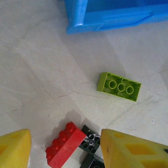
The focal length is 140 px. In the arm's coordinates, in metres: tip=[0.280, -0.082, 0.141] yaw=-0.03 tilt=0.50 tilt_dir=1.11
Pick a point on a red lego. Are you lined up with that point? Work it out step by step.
Red lego: at (63, 147)
Where the gripper would land: (47, 107)
Error right in the picture ≈ 0.018 m
Error up in the picture ≈ -0.051 m
Picture right, in the arm's axes = (cos(yaw), sin(yaw)) = (cos(-0.03), sin(-0.03)) = (1.000, -0.030)
Picture up, in the arm's axes = (-sin(yaw), cos(yaw)) = (0.030, 1.000)
Move = error right · picture right + error up · picture up = 0.018 · (1.000, -0.030) + (-0.051) · (0.030, 1.000) = (0.016, -0.052) m
New position = tip + move = (0.280, -0.082) + (0.016, -0.052) = (0.296, -0.134) m
Length of the move = √(0.016² + (-0.052)²) = 0.054 m
Lined up (within 0.02 m)? 0.054 ≥ 0.02, so no
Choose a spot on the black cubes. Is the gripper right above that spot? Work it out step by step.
Black cubes: at (91, 140)
Where the gripper would land: (47, 107)
Error right in the picture ≈ 0.065 m
Error up in the picture ≈ -0.053 m
Picture right, in the arm's axes = (cos(yaw), sin(yaw)) = (cos(-0.03), sin(-0.03)) = (1.000, -0.030)
Picture up, in the arm's axes = (-sin(yaw), cos(yaw)) = (0.030, 1.000)
Move = error right · picture right + error up · picture up = 0.065 · (1.000, -0.030) + (-0.053) · (0.030, 1.000) = (0.063, -0.055) m
New position = tip + move = (0.280, -0.082) + (0.063, -0.055) = (0.343, -0.137) m
Length of the move = √(0.063² + (-0.055)²) = 0.084 m
Lined up (within 0.02 m)? 0.084 ≥ 0.02, so no
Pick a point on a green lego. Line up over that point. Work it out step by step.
Green lego: at (119, 86)
Where the gripper would land: (47, 107)
Error right in the picture ≈ 0.114 m
Error up in the picture ≈ 0.030 m
Picture right, in the arm's axes = (cos(yaw), sin(yaw)) = (cos(-0.03), sin(-0.03)) = (1.000, -0.030)
Picture up, in the arm's axes = (-sin(yaw), cos(yaw)) = (0.030, 1.000)
Move = error right · picture right + error up · picture up = 0.114 · (1.000, -0.030) + 0.030 · (0.030, 1.000) = (0.115, 0.027) m
New position = tip + move = (0.280, -0.082) + (0.115, 0.027) = (0.395, -0.055) m
Length of the move = √(0.115² + 0.027²) = 0.118 m
Lined up before moving (within 0.02 m)? 0.118 ≥ 0.02, so no
